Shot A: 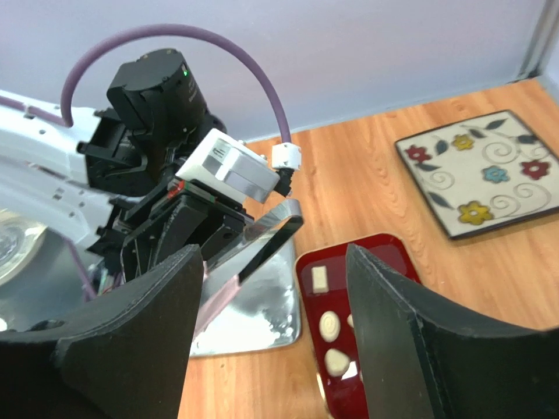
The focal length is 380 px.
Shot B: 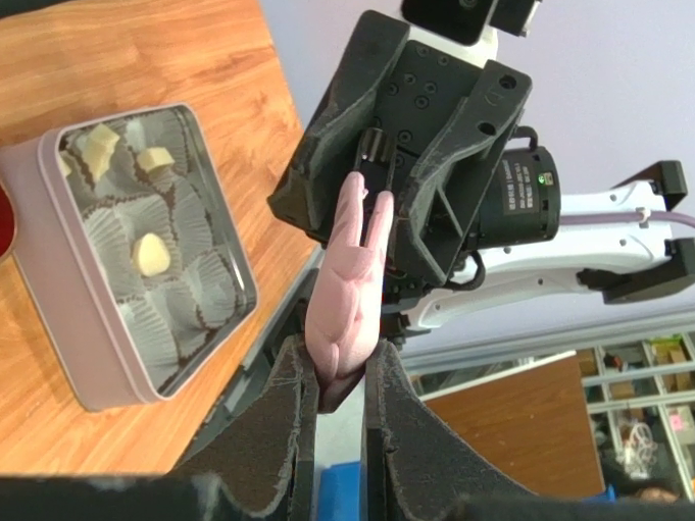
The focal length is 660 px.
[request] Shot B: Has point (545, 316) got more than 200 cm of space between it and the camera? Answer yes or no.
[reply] no
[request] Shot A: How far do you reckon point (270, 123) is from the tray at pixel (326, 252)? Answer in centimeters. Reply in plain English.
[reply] Straight line: 34.3 cm.
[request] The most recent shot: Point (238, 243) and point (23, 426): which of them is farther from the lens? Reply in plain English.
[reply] That would be point (238, 243).
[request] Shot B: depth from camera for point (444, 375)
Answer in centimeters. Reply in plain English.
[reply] Approximately 322.1 cm.
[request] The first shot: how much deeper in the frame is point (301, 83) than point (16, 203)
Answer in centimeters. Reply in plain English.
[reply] 29.3 cm farther.
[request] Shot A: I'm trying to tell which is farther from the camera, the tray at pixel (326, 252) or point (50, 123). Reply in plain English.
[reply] The farther one is the tray at pixel (326, 252).
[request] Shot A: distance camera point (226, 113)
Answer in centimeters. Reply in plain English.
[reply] Looks like 76.2 cm.
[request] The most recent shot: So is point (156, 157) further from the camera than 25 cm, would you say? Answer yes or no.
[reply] yes
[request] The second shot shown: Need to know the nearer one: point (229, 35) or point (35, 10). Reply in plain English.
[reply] point (35, 10)
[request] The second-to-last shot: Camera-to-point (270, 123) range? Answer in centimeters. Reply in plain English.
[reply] Estimated at 78.9 cm.
